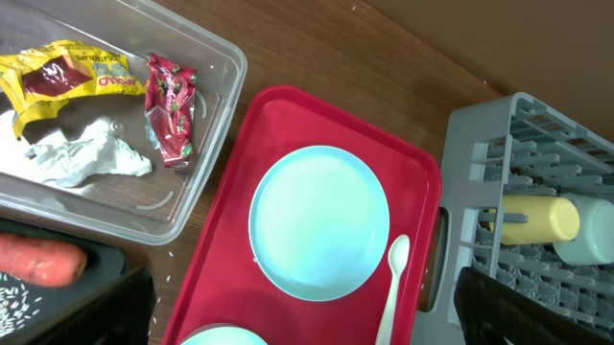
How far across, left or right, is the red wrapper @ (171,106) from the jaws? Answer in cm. Left: 14.4 centimeters.
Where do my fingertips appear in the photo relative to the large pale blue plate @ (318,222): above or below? Below.
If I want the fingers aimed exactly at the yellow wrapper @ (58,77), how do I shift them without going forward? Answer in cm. Left: 21.5 centimeters, then up: 3.0 centimeters.
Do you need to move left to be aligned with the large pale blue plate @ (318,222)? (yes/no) No.
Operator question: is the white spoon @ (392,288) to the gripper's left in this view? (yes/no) No.
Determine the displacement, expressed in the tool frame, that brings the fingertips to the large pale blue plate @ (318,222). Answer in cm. Right: 1.5 centimeters, then down: 15.6 centimeters, then forward: 25.4 centimeters.
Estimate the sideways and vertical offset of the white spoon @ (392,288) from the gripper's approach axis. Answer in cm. Right: 11.5 centimeters, then down: 25.0 centimeters.
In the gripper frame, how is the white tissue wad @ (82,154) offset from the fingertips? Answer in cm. Left: 21.5 centimeters, then down: 4.2 centimeters, then forward: 20.2 centimeters.
